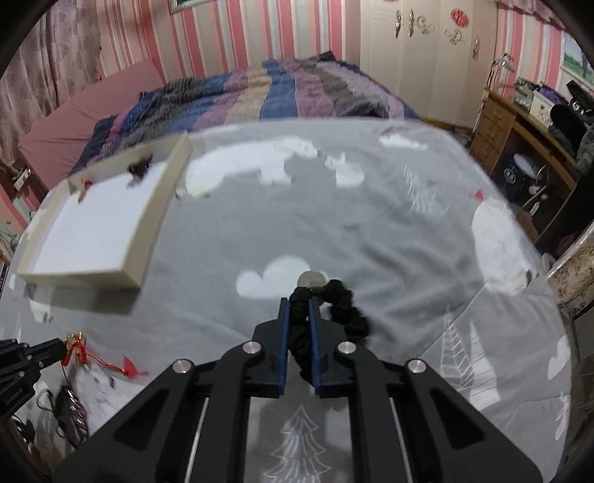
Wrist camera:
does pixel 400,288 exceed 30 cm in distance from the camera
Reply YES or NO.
NO

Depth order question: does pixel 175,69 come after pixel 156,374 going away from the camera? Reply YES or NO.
YES

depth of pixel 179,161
26.7 cm

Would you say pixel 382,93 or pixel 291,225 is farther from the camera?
Pixel 382,93

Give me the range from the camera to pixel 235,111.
92.1 cm

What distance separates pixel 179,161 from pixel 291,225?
19.0 cm

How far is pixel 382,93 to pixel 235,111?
80.2 cm

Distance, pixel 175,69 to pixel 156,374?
308.2 cm

